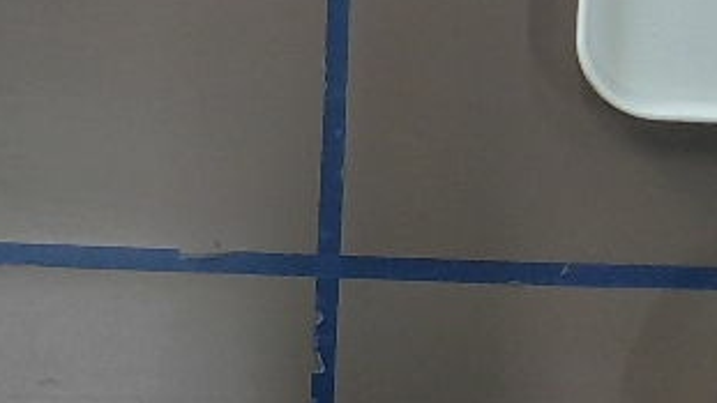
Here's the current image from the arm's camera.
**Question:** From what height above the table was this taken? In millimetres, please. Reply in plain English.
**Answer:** It's 462 mm up.

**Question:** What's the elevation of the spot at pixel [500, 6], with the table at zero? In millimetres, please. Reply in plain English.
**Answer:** It's 0 mm up.

